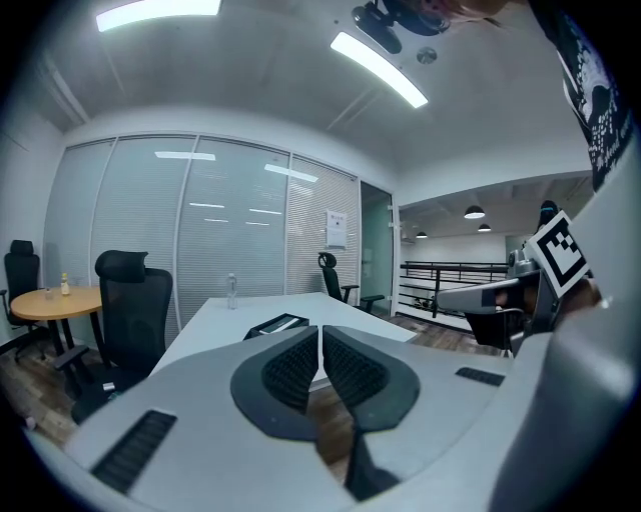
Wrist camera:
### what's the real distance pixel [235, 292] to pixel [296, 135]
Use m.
I get 2.04 m.

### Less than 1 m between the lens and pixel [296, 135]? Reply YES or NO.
NO

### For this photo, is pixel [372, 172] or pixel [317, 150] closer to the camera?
Pixel [317, 150] sits closer.

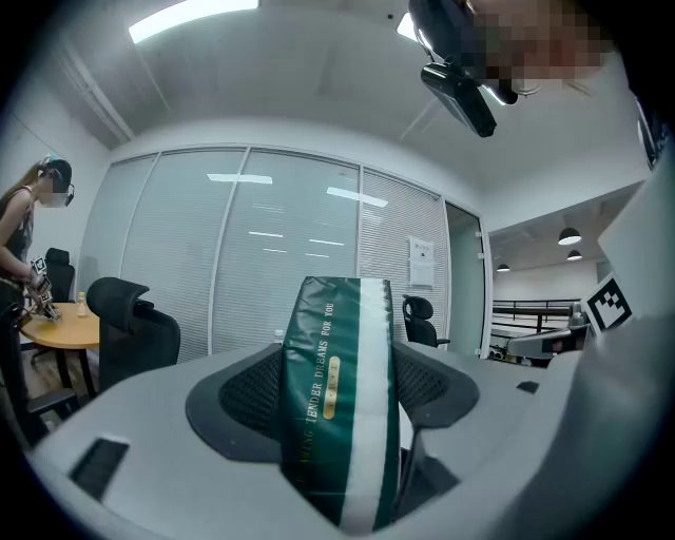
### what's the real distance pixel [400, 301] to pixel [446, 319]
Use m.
I get 0.65 m.

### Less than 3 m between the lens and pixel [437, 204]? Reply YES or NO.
YES

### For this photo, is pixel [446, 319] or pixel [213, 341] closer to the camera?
Pixel [213, 341] sits closer.

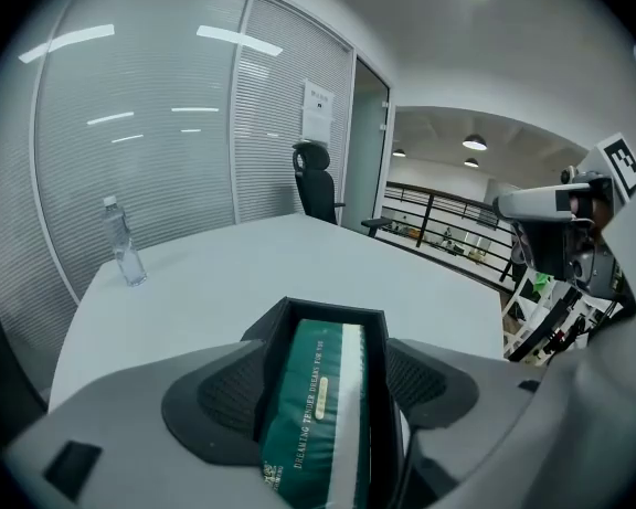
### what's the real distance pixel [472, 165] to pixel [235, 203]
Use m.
I get 4.00 m.

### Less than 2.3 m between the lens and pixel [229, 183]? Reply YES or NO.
YES

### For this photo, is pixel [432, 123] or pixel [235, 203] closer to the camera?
Pixel [235, 203] sits closer.

